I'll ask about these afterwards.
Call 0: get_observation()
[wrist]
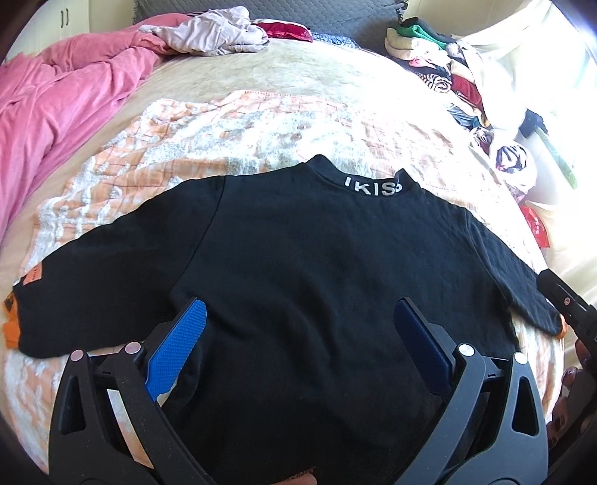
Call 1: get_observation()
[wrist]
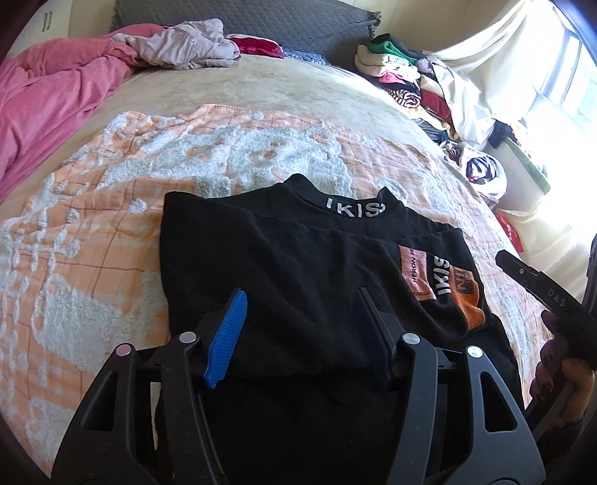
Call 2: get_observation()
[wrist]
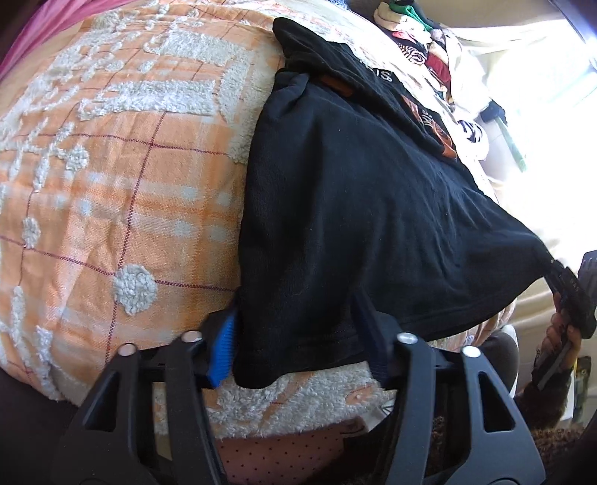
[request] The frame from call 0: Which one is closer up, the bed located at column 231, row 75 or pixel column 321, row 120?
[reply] Pixel column 321, row 120 is closer to the camera.
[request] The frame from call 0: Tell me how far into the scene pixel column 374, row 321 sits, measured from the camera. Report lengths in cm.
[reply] Looks like 19 cm.
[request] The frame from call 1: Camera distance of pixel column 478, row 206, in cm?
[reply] I'd say 44 cm.
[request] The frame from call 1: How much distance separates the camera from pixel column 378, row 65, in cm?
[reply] Pixel column 378, row 65 sits about 114 cm away.
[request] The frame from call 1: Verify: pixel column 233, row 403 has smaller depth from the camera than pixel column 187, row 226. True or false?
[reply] True
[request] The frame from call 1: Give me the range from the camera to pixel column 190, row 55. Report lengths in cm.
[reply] Estimated at 59 cm.
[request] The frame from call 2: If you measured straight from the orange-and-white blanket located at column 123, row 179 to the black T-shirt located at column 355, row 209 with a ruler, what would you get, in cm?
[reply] 14 cm or so.
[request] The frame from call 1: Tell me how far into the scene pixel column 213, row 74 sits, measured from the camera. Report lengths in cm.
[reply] The camera is 61 cm from pixel column 213, row 74.
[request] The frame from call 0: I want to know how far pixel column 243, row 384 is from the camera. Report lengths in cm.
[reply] 14 cm.
